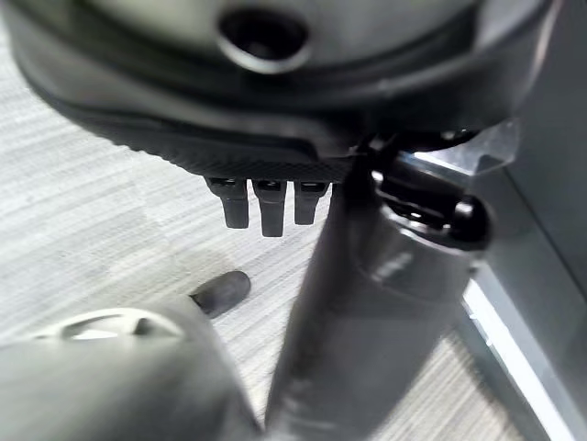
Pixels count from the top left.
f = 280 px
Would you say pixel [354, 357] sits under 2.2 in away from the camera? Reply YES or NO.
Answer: NO
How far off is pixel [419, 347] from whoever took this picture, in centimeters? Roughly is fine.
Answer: 7 cm
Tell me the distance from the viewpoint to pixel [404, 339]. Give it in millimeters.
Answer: 71 mm
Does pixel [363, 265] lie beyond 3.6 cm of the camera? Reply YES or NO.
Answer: YES
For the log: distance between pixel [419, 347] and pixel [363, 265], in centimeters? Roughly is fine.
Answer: 3 cm
